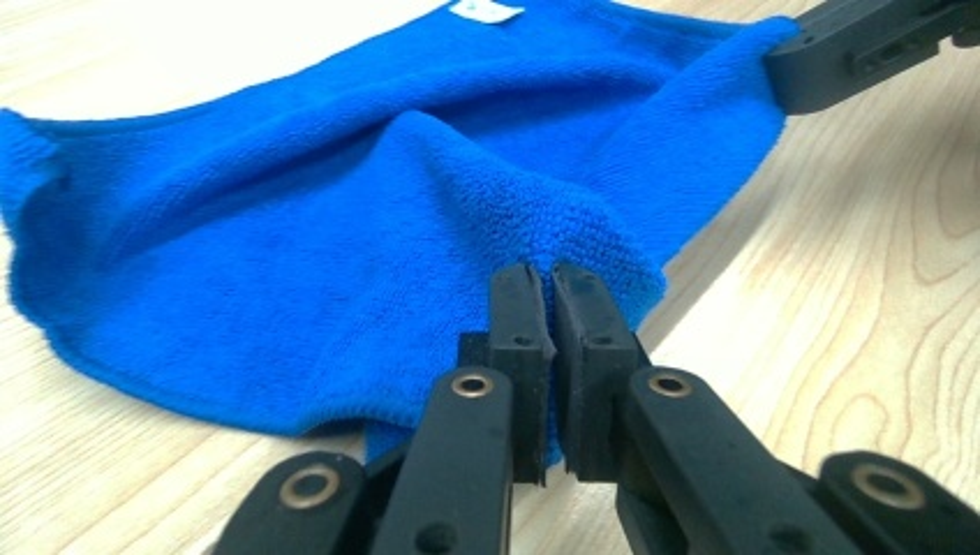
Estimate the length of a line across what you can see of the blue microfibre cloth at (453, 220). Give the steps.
Physical size ≈ 21.2 cm
Edges: (34, 319), (774, 145)
Size in pixels = √((774 - 34)² + (319 - 145)²) = 760 px
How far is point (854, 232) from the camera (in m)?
0.179
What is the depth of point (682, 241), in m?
0.133
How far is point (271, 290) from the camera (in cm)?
16.0
